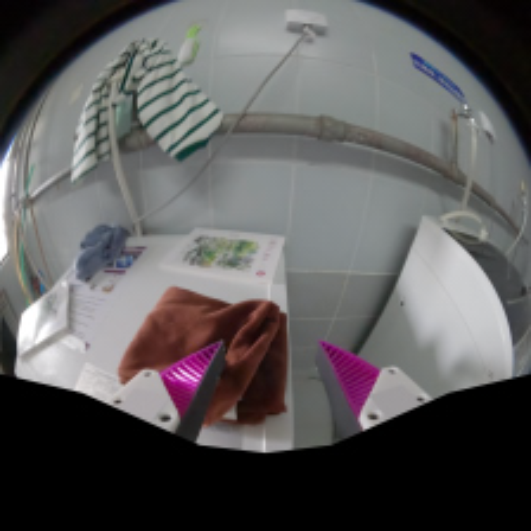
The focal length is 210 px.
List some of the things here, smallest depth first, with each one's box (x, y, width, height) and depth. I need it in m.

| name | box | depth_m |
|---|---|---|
| brown cloth | [119, 287, 168, 137] | 0.231 |
| gray pipe | [31, 114, 488, 121] | 0.310 |
| blue-gray cloth | [76, 225, 54, 57] | 0.397 |
| white hose | [109, 81, 33, 156] | 0.440 |

